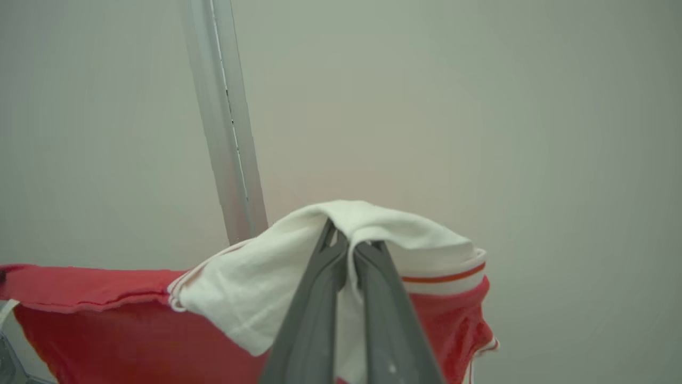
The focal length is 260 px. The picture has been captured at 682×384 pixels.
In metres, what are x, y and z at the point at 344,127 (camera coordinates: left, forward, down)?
(-0.007, 0.347, -0.085)

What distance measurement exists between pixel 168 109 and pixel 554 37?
0.521 meters

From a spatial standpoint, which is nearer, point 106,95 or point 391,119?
point 391,119

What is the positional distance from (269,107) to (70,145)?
43.3cm

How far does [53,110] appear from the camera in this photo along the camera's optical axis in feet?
1.544

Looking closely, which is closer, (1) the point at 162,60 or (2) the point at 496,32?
(2) the point at 496,32

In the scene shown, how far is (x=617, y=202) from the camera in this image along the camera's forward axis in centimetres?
29.3

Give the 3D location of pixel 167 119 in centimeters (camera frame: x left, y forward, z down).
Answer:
(27.5, 41.4, -11.6)

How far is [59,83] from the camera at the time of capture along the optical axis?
45.2 cm

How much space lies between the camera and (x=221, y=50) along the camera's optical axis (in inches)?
14.17

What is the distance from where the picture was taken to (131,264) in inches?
20.04

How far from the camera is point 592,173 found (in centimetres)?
29.3

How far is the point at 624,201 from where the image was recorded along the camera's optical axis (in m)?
0.291

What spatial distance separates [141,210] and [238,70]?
0.318 m

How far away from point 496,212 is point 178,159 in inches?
18.85

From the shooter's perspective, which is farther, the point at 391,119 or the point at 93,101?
the point at 93,101

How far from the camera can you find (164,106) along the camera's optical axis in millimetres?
410

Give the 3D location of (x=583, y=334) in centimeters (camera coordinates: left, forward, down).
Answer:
(-32.8, 33.6, 19.1)

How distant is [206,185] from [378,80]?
309mm

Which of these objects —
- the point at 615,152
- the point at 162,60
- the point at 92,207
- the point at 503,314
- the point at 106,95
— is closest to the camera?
the point at 615,152

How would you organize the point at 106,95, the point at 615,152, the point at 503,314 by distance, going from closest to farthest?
1. the point at 615,152
2. the point at 503,314
3. the point at 106,95

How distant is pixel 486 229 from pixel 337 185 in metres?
0.203

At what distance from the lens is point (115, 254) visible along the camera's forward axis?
515 mm
